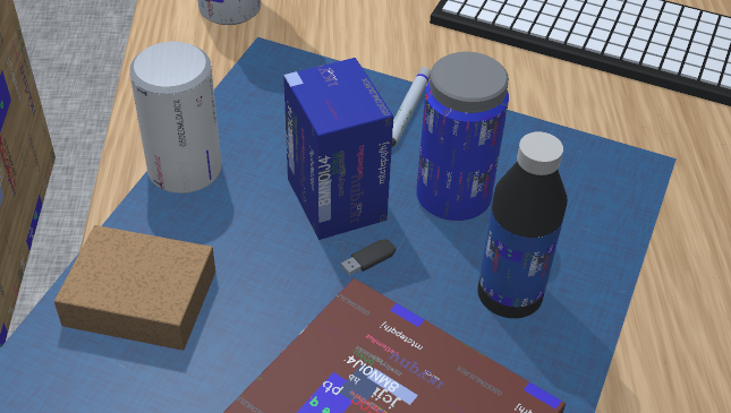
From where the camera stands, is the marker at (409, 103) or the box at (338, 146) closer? The box
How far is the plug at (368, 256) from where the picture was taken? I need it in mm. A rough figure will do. Roughly 836 millimeters
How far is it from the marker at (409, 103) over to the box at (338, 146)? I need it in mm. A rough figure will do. Roughly 193 millimeters
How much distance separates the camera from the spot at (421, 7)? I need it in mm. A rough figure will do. Roughly 1088 millimeters
